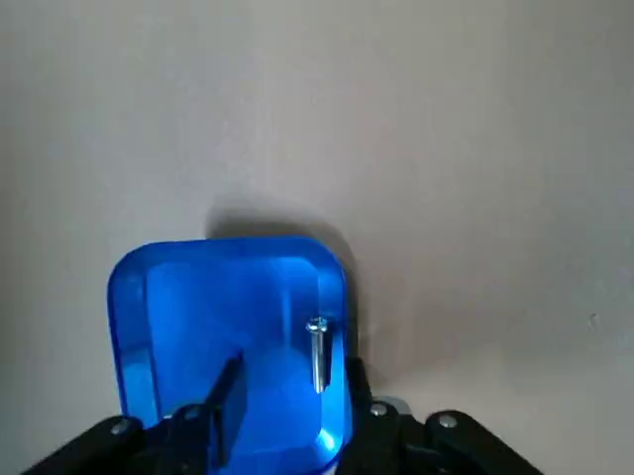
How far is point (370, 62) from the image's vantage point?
13.5 cm

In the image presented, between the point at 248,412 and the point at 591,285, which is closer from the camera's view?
the point at 591,285

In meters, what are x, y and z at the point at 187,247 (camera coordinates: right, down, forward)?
(-0.049, 0.003, 0.144)

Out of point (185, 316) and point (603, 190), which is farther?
point (185, 316)

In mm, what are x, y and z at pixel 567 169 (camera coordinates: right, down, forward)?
(82, -23, 126)

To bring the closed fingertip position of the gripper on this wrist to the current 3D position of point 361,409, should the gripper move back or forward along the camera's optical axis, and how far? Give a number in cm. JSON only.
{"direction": "back", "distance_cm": 4.7}

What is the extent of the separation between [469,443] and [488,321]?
0.06 m

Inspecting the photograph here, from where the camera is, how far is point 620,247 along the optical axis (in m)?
0.13

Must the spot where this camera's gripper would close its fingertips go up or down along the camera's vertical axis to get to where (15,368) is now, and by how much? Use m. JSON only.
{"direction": "down", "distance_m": 0.020}

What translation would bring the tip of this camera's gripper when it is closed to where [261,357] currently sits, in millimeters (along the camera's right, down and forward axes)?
(-15, -6, 0)

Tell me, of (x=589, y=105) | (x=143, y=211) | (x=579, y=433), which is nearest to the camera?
(x=589, y=105)

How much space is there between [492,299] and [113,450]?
128 millimetres

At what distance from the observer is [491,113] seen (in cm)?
12.8

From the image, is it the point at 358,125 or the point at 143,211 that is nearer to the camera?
the point at 358,125

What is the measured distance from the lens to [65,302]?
19.7cm

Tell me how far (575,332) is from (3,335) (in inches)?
11.09

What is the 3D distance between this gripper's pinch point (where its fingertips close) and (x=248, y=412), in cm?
2.9

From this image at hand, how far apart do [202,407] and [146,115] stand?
0.397ft

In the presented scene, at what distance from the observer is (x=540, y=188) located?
0.13 metres

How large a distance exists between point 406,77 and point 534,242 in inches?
2.87

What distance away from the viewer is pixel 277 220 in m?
0.16

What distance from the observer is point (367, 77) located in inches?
5.36

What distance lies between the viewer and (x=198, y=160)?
0.527 feet

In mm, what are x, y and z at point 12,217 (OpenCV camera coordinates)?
(-157, -11, 195)

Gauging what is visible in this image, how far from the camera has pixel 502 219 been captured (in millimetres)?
134

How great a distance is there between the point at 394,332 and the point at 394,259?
3.0 cm

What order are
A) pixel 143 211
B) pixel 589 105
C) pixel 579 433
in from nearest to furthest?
pixel 589 105
pixel 579 433
pixel 143 211
